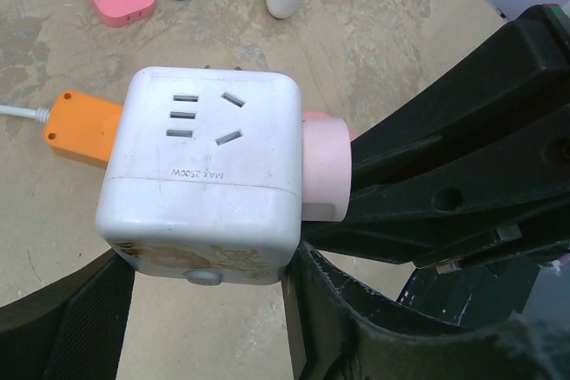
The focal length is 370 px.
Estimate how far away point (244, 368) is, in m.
0.318
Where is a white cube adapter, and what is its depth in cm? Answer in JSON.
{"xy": [201, 213], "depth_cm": 9.6}
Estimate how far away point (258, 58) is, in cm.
39.6
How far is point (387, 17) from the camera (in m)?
0.465
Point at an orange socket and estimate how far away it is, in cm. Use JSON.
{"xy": [80, 130], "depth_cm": 29.7}
